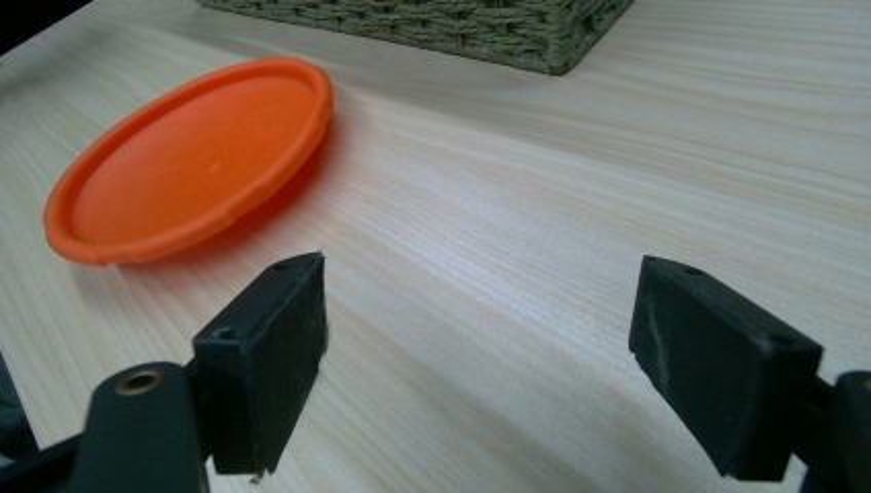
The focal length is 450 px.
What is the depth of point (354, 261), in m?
0.175
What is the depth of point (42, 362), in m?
0.190
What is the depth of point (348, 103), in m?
0.243
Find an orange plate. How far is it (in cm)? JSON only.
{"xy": [204, 153], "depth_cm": 24.1}
